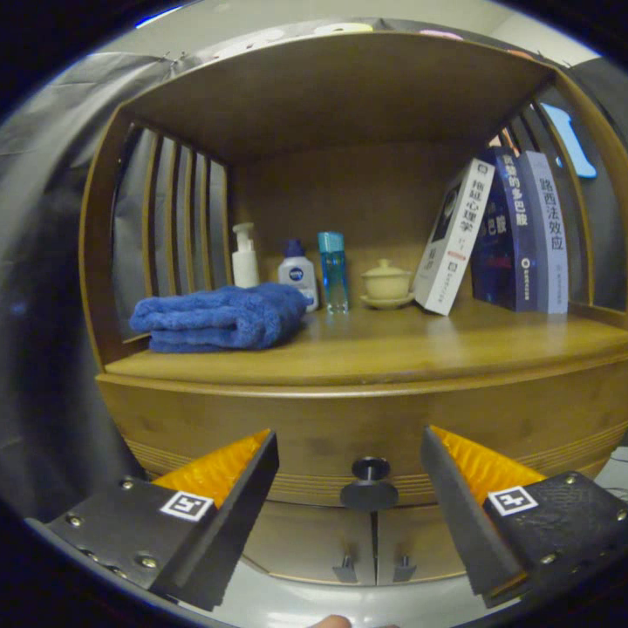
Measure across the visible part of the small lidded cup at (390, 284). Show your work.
True size ~ 7.3 cm
Edges: (363, 284), (412, 284)
Size in pixels = 412 - 363 = 49 px
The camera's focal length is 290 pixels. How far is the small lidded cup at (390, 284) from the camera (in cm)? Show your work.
Depth = focal length * true size / size in pixels = 290 * 7.3 / 49 = 43.2 cm
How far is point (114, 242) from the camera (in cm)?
50.8
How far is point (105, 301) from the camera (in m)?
0.217
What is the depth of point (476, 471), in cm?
9.4
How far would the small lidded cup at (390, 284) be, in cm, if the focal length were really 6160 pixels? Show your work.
Depth = focal length * true size / size in pixels = 6160 * 7.3 / 49 = 917.7 cm
